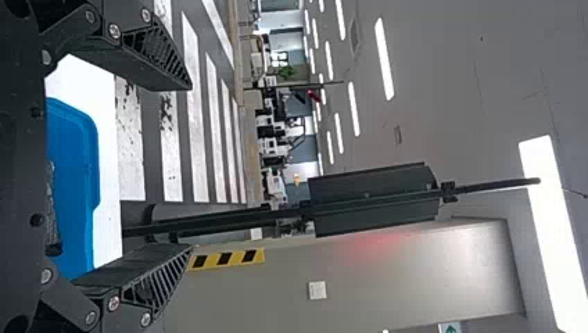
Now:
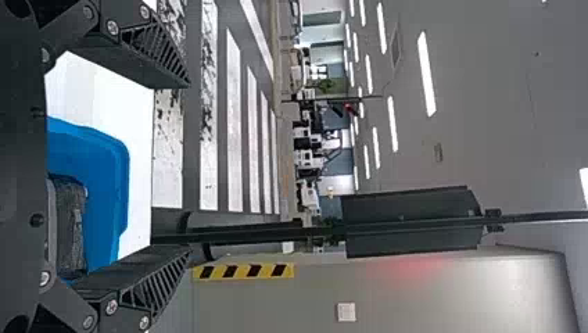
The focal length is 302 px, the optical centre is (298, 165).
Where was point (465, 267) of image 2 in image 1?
[424, 239]
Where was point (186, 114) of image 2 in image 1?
[143, 103]
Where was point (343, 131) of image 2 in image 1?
[306, 118]
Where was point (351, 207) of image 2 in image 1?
[319, 188]
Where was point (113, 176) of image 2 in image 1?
[81, 151]
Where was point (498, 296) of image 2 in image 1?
[453, 262]
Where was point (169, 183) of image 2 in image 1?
[130, 175]
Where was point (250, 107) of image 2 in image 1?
[211, 96]
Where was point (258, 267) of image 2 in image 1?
[228, 254]
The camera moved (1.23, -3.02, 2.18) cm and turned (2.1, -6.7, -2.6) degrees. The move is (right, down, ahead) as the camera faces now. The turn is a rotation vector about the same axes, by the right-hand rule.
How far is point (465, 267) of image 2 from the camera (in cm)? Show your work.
In image 1: (424, 239)
Lens distortion: small
With the camera's turn undone = (424, 239) rotated by (-2.1, 6.7, 2.6) degrees = (465, 262)
Shift in y = 262 - 267 = -5 px, too small to triangulate
Estimated depth: about 215.3 cm
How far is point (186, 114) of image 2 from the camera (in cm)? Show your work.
In image 1: (143, 103)
Lens distortion: small
With the camera's turn undone = (143, 103) rotated by (-2.1, 6.7, 2.6) degrees = (189, 111)
Shift in x = 189 - 186 = 3 px, too small to triangulate
Estimated depth: about 242.7 cm
